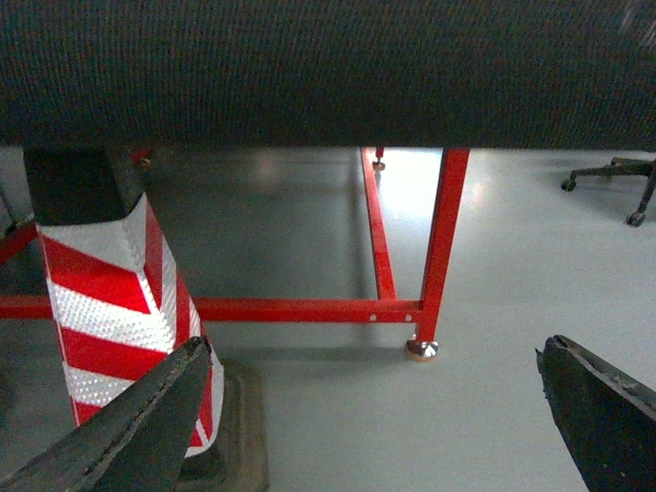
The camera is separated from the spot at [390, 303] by 93 centimeters.
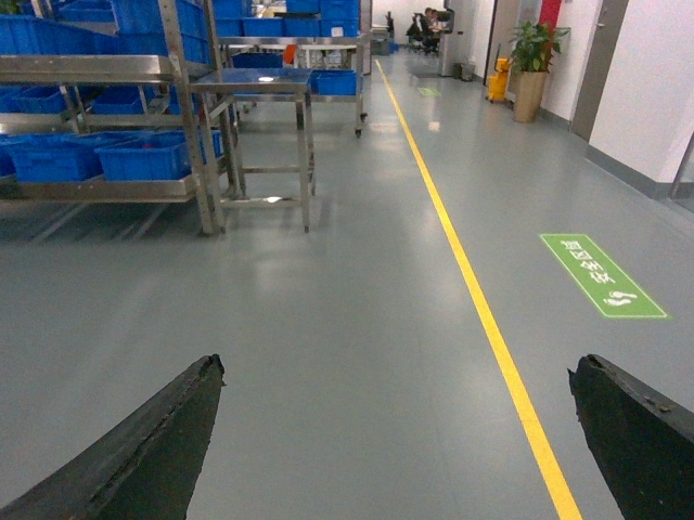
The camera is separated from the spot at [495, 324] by 173 centimeters.
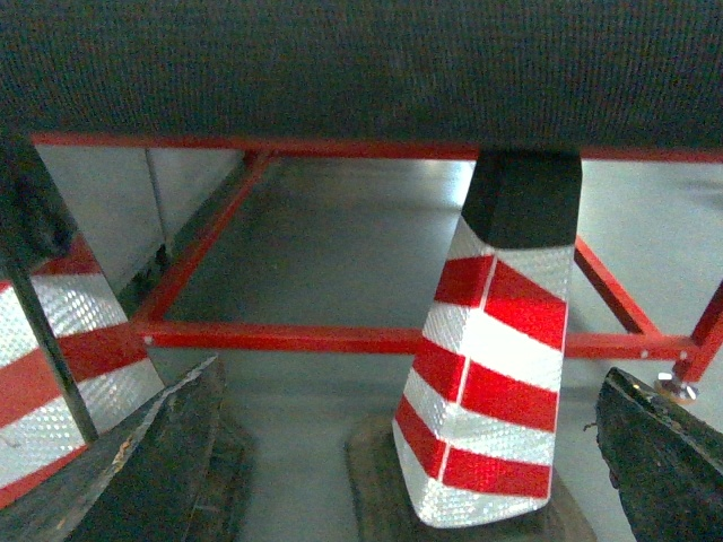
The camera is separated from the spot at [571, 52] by 11 centimeters.
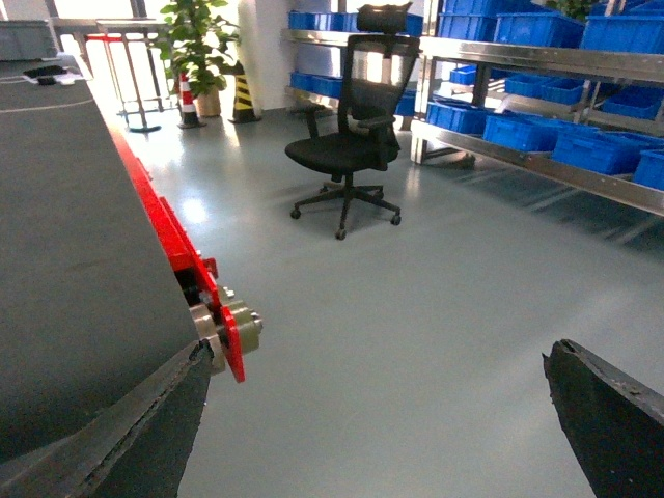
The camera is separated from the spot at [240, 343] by 47 centimeters.
